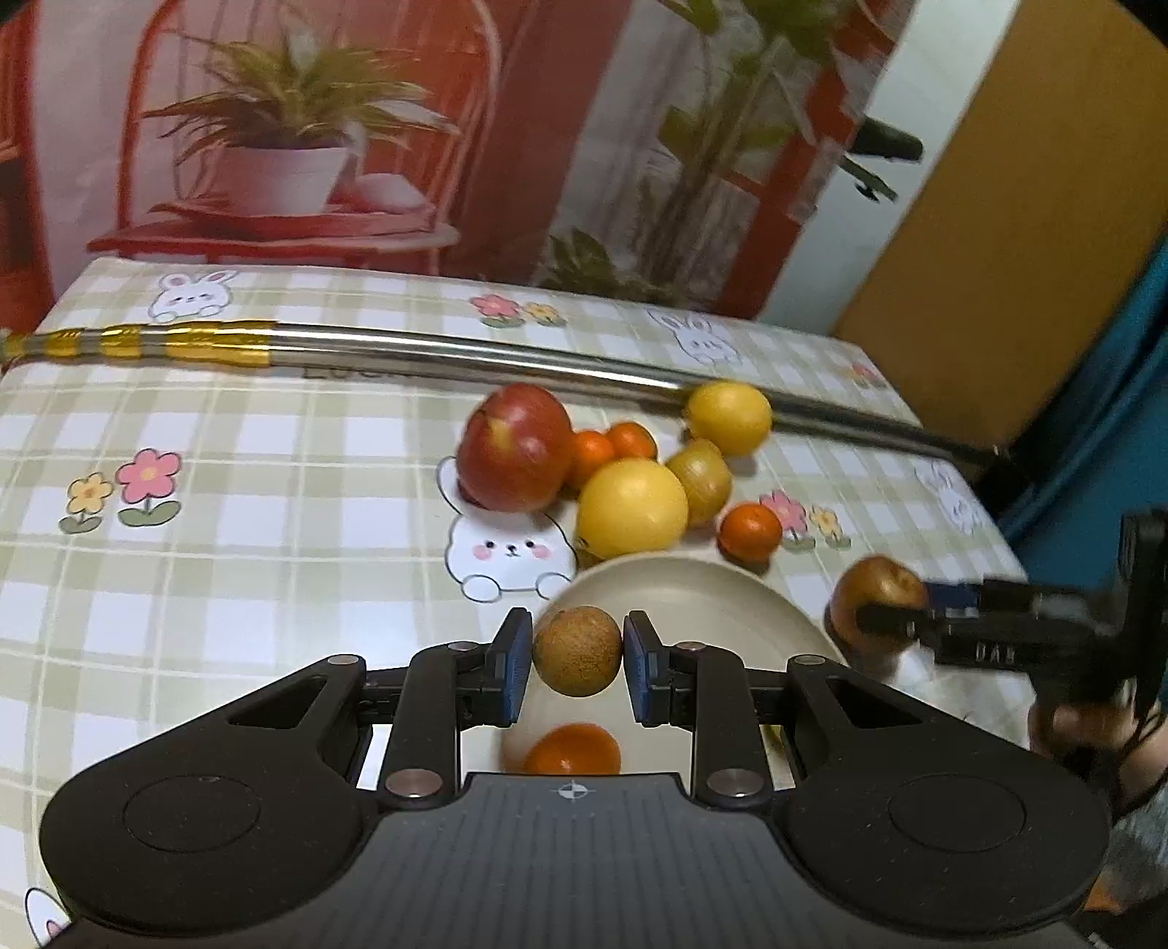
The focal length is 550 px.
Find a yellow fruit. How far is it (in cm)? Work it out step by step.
Location: (634, 505)
Endpoints: (577, 515), (685, 497)
Apparent size = √((685 − 577)² + (515 − 497)²) = 109 px
Real size ≈ 5.8 cm
Depth = focal length × real size / apparent size = 550 × 5.8 / 109 = 29.3 cm
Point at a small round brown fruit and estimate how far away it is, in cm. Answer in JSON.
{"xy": [577, 644], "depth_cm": 14.0}
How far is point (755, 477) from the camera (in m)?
0.387
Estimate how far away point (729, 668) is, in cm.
9.3
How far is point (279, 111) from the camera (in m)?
0.392
